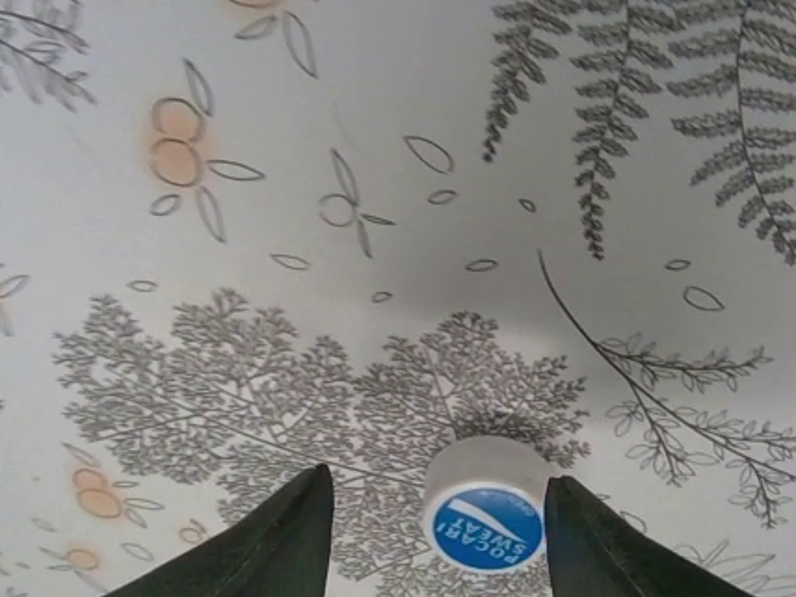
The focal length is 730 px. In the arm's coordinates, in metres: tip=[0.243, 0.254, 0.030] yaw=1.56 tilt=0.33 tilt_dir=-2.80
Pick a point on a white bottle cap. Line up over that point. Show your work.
White bottle cap: at (486, 480)
Where the gripper would land: (444, 455)
Gap right in the image ≈ 0.009 m
Gap up in the image ≈ -0.002 m
Image right, in the arm's axes = (cos(yaw), sin(yaw)) = (cos(1.56), sin(1.56)) = (0.011, 1.000)
Image up, in the arm's axes = (-sin(yaw), cos(yaw)) = (-1.000, 0.011)
Move = gap right × image right + gap up × image up = 0.009 × (0.011, 1.000) + (-0.002) × (-1.000, 0.011) = (0.002, 0.009) m
Target = tip + move = (0.243, 0.254) + (0.002, 0.009) = (0.245, 0.263) m
Distance to move = √(0.002² + 0.009²) = 0.009 m
Lined up already (within 0.02 m)? 0.009 < 0.02, so yes
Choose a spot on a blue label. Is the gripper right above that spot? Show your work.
Blue label: at (486, 527)
Where the gripper would land: (444, 455)
Gap right in the image ≈ 0.010 m
Gap up in the image ≈ -0.013 m
Image right, in the arm's axes = (cos(yaw), sin(yaw)) = (cos(1.56), sin(1.56)) = (0.011, 1.000)
Image up, in the arm's axes = (-sin(yaw), cos(yaw)) = (-1.000, 0.011)
Move = gap right × image right + gap up × image up = 0.010 × (0.011, 1.000) + (-0.013) × (-1.000, 0.011) = (0.013, 0.010) m
Target = tip + move = (0.243, 0.254) + (0.013, 0.010) = (0.256, 0.264) m
Distance to move = √(0.013² + 0.010²) = 0.016 m
Lined up (within 0.02 m)? 0.016 < 0.02, so yes
